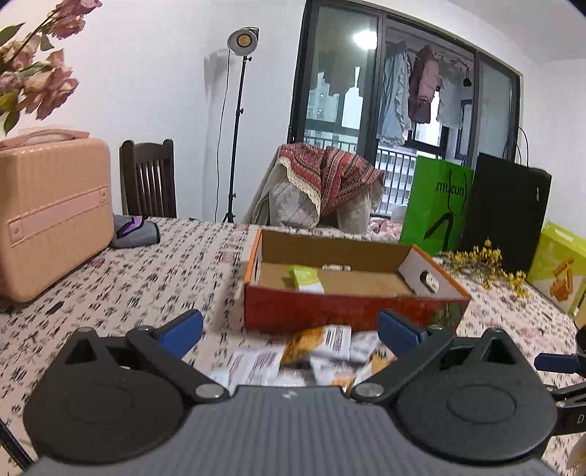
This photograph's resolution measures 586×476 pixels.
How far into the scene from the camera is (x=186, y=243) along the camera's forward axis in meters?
0.593

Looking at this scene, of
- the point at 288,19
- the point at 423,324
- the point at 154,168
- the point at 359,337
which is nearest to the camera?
the point at 359,337

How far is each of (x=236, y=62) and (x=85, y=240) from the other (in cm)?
163.8

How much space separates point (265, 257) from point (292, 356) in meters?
0.279

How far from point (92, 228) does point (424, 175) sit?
0.787 metres

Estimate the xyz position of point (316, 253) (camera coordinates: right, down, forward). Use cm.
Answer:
(5.1, 1.9, 54.7)

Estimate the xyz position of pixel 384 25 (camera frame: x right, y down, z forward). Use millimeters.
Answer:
(789, -1833, 1647)

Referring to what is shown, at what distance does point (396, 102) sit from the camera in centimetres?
231.1

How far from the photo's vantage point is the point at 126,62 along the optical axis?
2.057 feet

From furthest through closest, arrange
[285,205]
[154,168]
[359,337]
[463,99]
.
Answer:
[463,99] > [285,205] > [154,168] > [359,337]

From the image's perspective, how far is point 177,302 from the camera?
0.379 metres

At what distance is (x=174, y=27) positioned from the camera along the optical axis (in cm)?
86.0

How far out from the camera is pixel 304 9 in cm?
157.0

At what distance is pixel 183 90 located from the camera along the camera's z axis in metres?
1.190

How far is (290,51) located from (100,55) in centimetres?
155.6

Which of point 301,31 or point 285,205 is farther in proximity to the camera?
point 301,31

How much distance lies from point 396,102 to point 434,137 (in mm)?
1641

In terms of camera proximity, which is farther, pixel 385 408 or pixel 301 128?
pixel 301 128

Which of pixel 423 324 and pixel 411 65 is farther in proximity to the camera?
pixel 411 65

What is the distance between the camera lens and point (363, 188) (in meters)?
1.257

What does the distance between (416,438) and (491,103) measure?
123.34 inches

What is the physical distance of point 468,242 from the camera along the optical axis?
67.7 cm

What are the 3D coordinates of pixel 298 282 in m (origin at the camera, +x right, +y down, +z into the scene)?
(0.012, 0.062, 0.435)
